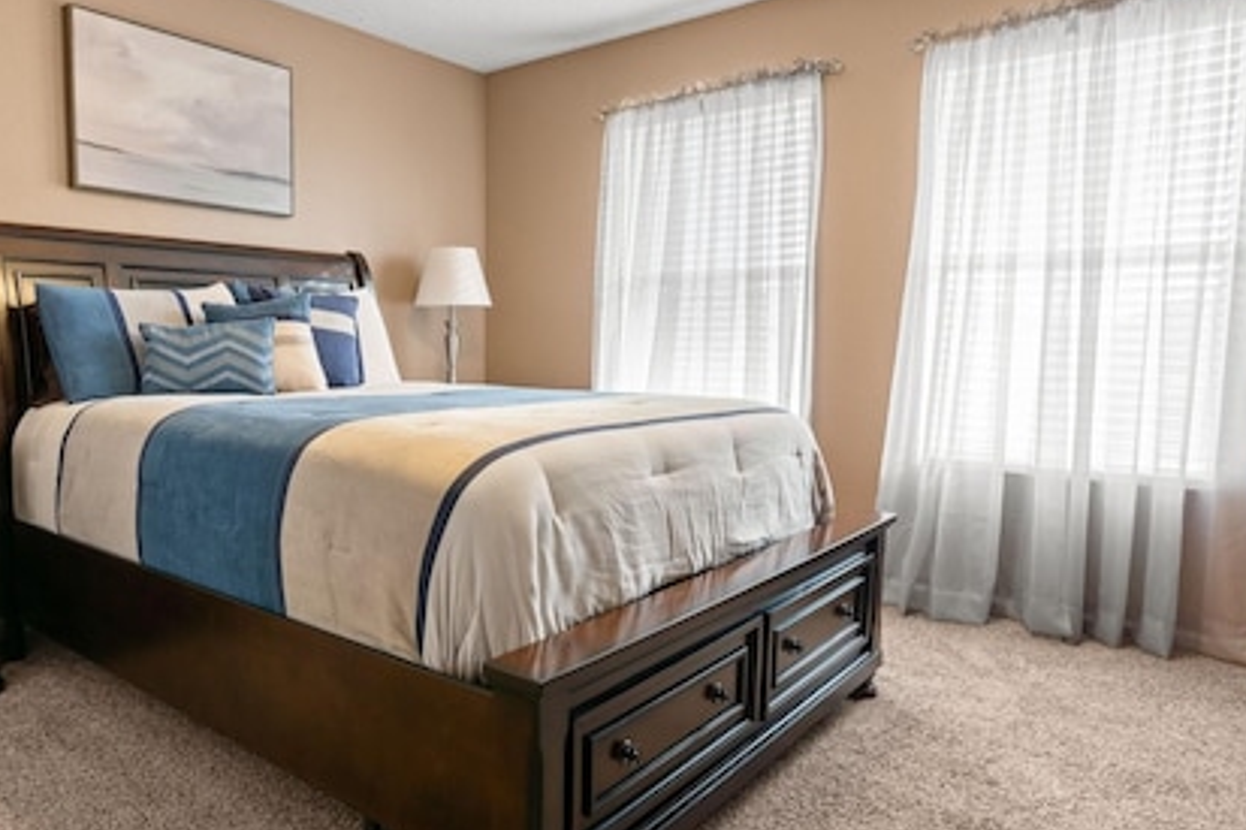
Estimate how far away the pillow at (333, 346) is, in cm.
337.9
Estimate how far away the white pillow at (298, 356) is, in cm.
305.1
